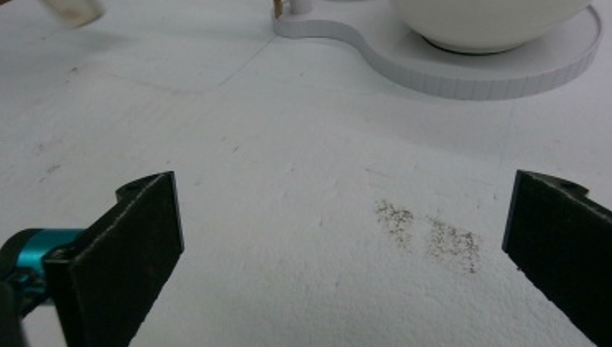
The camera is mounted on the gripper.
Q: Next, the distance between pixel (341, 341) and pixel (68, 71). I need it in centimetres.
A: 35.0
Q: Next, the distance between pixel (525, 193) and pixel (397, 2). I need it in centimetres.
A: 18.5
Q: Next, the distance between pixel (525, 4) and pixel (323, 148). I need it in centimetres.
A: 13.3
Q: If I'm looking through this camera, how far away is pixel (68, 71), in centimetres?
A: 33.7
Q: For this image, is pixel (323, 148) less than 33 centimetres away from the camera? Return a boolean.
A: true
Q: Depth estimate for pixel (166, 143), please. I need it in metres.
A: 0.241
